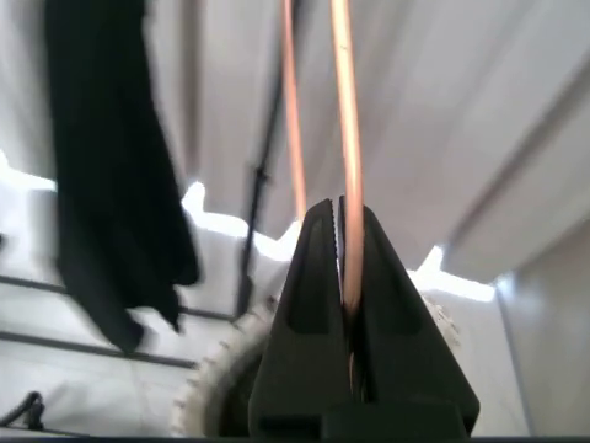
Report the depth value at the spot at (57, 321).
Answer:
That's 103.0 centimetres.
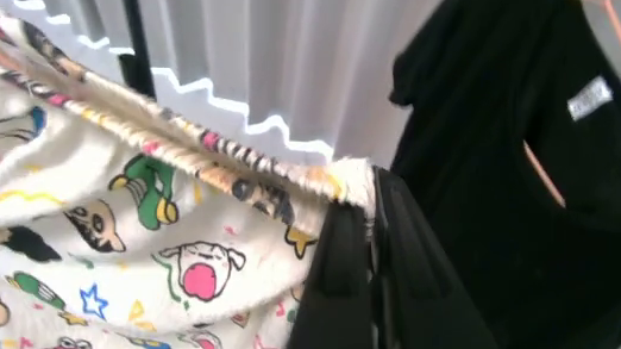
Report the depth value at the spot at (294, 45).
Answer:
That's 103.0 centimetres.
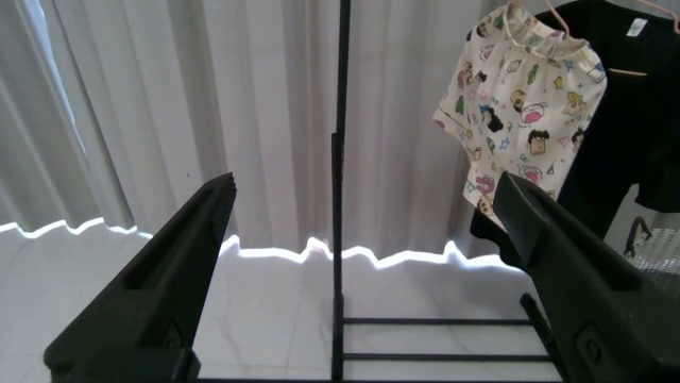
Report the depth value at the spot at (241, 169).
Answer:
That's 136.6 centimetres.
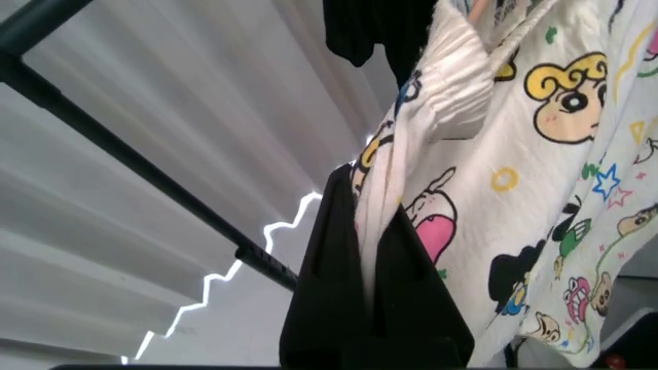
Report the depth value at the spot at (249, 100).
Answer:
That's 90.7 centimetres.
